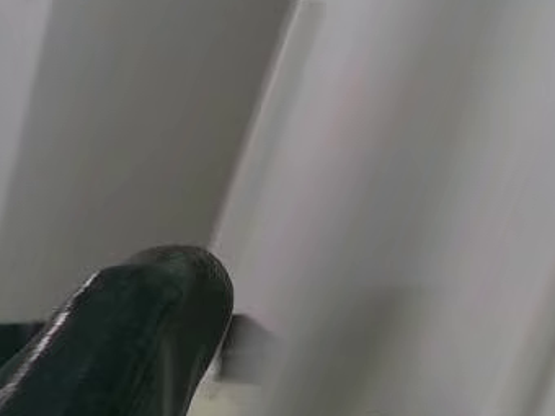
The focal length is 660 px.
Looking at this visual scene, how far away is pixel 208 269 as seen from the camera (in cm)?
9.6

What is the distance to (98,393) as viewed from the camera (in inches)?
2.50

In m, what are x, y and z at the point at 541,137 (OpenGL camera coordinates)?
(0.292, 0.079, -0.704)

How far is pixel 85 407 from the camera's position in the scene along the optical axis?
0.203ft

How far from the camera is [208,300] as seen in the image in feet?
0.31

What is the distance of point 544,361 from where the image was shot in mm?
655

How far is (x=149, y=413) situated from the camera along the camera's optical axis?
2.81 inches

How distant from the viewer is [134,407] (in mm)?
67

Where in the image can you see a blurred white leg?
(315, 374)

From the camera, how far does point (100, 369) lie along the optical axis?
0.215 feet

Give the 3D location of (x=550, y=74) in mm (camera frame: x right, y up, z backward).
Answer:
(303, 150, -703)
